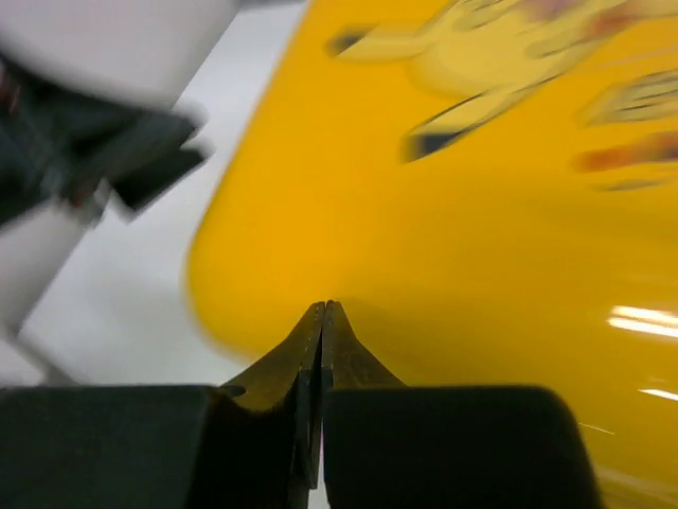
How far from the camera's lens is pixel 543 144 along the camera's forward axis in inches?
6.75

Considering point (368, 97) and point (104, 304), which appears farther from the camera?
point (104, 304)

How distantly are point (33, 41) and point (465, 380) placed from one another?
748 millimetres

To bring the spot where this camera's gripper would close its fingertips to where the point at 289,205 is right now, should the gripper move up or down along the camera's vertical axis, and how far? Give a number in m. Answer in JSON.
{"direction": "up", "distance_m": 0.046}

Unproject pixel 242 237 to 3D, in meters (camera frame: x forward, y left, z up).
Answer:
(0.219, 0.052, 0.011)

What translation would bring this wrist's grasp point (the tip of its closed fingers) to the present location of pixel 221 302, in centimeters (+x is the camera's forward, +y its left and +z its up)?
(6.4, 5.5, -0.4)

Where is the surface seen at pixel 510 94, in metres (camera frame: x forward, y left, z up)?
(0.185, -0.075, 0.072)

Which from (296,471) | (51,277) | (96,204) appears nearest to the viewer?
(296,471)

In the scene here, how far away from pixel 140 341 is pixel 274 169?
38.0cm

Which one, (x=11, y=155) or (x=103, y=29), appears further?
(x=103, y=29)

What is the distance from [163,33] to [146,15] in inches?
1.46

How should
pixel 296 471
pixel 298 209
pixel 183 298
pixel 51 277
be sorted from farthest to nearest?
pixel 51 277 > pixel 183 298 > pixel 298 209 > pixel 296 471

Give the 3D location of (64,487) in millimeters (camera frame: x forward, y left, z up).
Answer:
(29, 20, -16)

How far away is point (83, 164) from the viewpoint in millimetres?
231

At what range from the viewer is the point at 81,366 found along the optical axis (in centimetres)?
52.9

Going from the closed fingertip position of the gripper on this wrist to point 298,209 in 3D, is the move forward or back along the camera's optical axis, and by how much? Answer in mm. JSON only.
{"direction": "forward", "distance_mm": 62}

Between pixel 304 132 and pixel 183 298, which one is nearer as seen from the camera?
pixel 304 132

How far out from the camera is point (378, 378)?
8.2 cm

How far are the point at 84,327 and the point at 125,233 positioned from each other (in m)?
0.14

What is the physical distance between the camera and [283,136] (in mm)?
234

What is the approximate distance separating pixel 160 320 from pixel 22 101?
0.33 metres

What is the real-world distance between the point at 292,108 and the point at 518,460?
236 mm

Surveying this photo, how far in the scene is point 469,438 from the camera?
31 mm

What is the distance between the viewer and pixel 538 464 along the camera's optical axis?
0.03 metres

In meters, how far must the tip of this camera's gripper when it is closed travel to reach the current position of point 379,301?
0.04

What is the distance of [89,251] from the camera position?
0.64m

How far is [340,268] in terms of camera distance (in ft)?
0.62
